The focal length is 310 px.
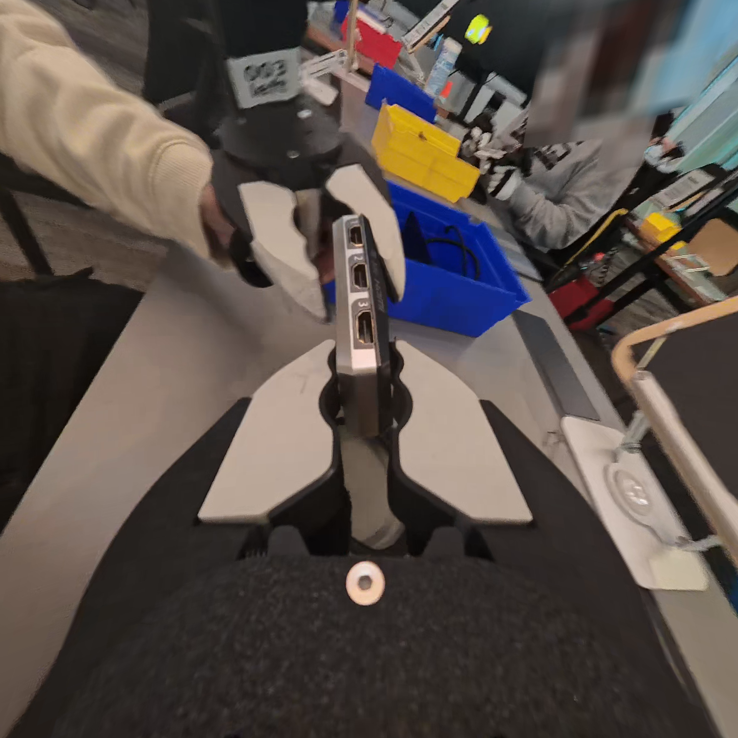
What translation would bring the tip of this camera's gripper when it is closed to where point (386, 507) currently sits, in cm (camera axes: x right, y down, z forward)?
(1.7, 14.0, 14.7)

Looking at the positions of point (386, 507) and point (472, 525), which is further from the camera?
point (386, 507)

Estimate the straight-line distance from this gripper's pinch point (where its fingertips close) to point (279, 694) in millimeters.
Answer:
117

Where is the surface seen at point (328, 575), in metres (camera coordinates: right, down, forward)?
(-0.007, 0.033, 0.050)

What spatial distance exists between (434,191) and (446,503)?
1.03 metres

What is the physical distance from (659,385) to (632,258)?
19.483 ft

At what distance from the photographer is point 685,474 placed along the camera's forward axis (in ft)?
1.07

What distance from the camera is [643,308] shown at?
3.76 metres

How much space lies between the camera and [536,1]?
8.442 ft

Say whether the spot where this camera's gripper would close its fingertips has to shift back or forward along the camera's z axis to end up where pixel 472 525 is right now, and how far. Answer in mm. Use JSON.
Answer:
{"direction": "back", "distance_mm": 81}

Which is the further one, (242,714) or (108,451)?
(108,451)

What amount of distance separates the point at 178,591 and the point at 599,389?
2.410ft

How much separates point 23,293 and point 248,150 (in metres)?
0.34

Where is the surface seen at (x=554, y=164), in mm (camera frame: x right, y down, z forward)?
(613, -675, 1021)

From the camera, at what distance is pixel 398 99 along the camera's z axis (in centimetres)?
121.4

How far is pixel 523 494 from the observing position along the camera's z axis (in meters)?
0.07

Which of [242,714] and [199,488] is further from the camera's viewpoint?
[199,488]

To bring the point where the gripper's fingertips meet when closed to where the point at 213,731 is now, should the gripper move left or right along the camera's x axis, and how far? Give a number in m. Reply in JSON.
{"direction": "left", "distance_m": 0.018}

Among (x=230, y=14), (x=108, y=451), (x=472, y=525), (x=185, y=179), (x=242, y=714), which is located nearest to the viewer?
(x=242, y=714)

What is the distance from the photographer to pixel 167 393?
26.7 centimetres

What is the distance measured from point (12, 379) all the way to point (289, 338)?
0.819 ft

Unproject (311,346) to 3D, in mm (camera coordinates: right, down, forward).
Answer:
(-68, -27, 366)

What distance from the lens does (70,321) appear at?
13.15 inches

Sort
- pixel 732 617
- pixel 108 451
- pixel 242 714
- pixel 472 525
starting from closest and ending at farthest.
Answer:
pixel 242 714, pixel 472 525, pixel 108 451, pixel 732 617

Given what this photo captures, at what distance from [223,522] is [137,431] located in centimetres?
23.6

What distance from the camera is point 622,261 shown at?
14.095ft

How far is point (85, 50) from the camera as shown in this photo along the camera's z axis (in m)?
1.87
